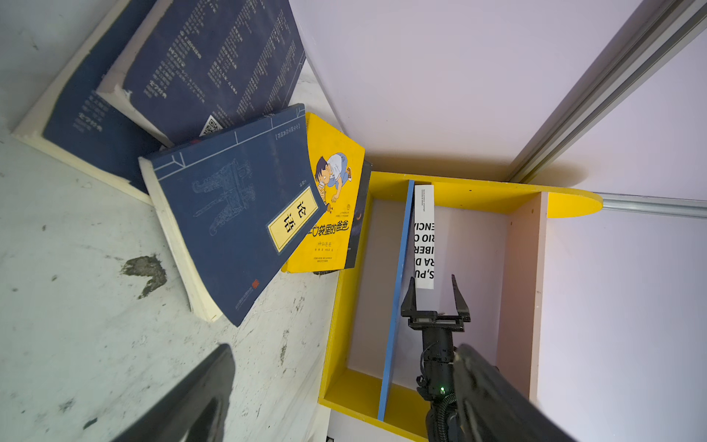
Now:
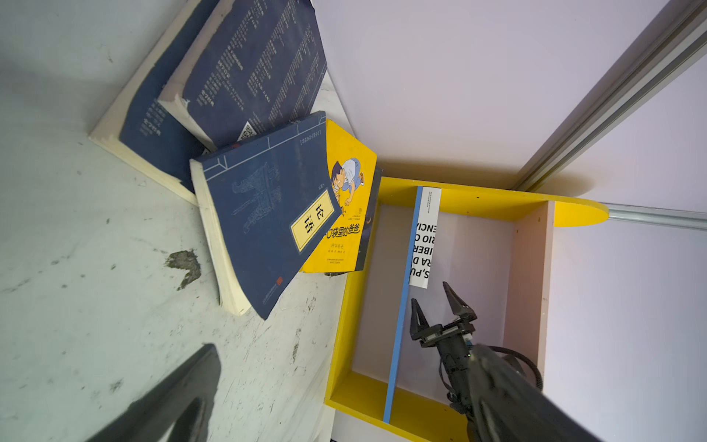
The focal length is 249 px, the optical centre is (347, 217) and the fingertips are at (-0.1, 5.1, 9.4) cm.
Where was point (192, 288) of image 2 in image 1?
[156, 296]
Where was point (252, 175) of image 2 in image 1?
[217, 173]
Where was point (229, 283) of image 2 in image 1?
[196, 288]
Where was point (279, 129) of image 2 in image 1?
[249, 122]
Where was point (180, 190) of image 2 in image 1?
[132, 192]
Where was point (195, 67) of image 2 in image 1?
[139, 54]
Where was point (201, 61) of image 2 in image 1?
[147, 47]
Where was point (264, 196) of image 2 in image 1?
[234, 195]
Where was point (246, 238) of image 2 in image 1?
[213, 240]
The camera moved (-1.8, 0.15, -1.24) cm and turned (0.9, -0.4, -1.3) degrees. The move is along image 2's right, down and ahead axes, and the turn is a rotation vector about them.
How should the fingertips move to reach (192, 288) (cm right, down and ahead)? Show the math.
Match in image 1: (156, 296)
Lens distortion: small
Corrected for the turn = (156, 296) rotated by (-0.9, 0.4, 1.3) degrees = (156, 296)
Disparity in x = 156 - 192 = -36 px
Pixels from centre = 156 - 347 = -191 px
Depth = (focal length * move right - pixels from centre * move ahead) / disparity = (249 * (-1.8) - (-191) * (-1.24)) / (-36) = (-448.2 - 236.84) / (-36) = -685.04 / (-36) = 19.0 cm
Right of the camera ~ -11.8 cm
Down from the camera ~ 5.1 cm
From the fingertips = (right, down, depth) - fingertips = (-11.8, 5.1, 19.0) - (-0.1, 5.1, 9.4) = (-11.7, 0.0, 9.6) cm
If I closed now, would that point be between the fingertips? no
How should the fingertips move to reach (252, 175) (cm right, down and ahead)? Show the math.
Match in image 1: (217, 173)
Lens distortion: small
Corrected for the turn = (217, 173) rotated by (-0.9, 0.4, 1.3) degrees = (221, 174)
Disparity in x = 221 - 252 = -31 px
Pixels from centre = 221 - 347 = -126 px
Depth = (focal length * move right - pixels from centre * move ahead) / disparity = (249 * (-1.8) - (-126) * (-1.24)) / (-31) = (-448.2 - 156.24) / (-31) = -604.44 / (-31) = 19.5 cm
Right of the camera ~ -7.4 cm
Down from the camera ~ -3.0 cm
From the fingertips = (right, down, depth) - fingertips = (-7.4, -3.0, 19.5) - (-0.1, 5.1, 9.4) = (-7.3, -8.1, 10.1) cm
If I closed now, would that point be between the fingertips? no
